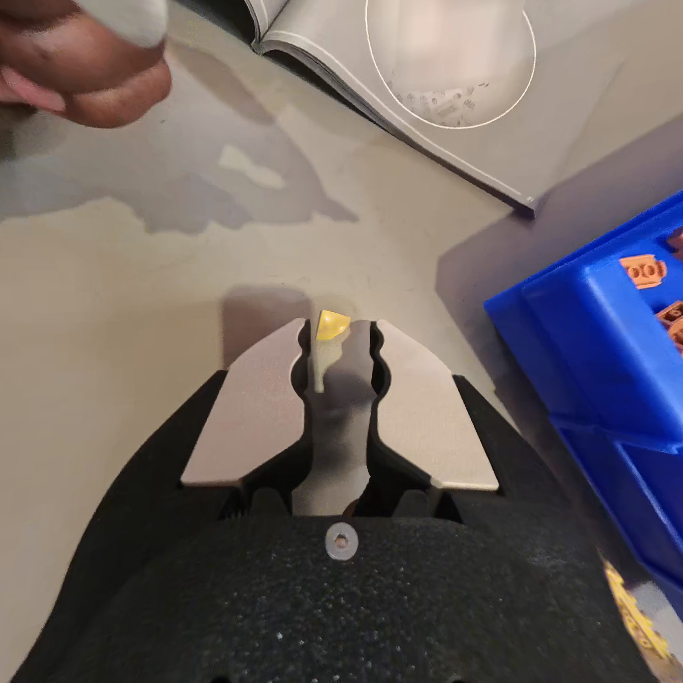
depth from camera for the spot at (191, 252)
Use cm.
approx. 15.8 cm
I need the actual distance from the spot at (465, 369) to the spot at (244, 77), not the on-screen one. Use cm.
approx. 21.3 cm
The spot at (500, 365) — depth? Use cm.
approx. 16.3 cm
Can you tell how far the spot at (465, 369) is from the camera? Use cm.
approx. 16.2 cm
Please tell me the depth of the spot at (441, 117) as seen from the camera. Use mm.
approx. 169 mm
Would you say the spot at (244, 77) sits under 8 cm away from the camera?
no
